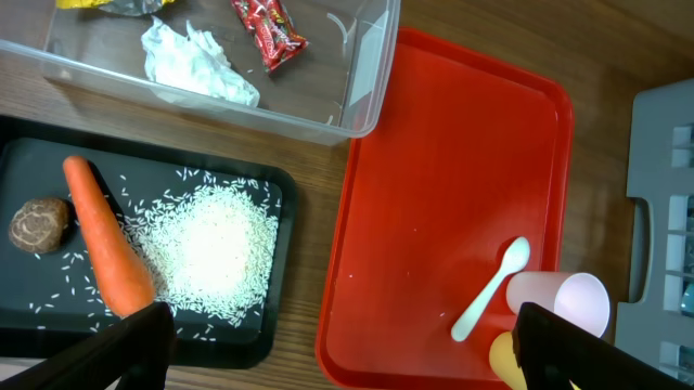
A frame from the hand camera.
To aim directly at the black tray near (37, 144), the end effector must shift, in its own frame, down.
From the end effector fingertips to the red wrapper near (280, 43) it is 0.326 metres.
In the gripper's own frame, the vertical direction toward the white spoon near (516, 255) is down.
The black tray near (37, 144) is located 0.361 metres from the end effector's fingertips.
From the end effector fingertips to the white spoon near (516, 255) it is 0.403 metres.
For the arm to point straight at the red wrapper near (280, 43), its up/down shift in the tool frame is 0.054 metres up.
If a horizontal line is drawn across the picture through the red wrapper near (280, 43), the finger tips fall below it.
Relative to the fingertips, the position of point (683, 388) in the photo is lower.
